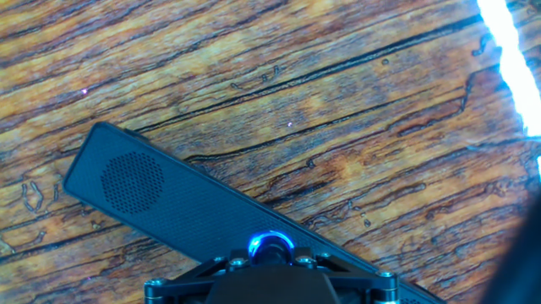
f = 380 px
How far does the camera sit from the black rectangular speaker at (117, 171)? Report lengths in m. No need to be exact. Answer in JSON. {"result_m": 0.28}
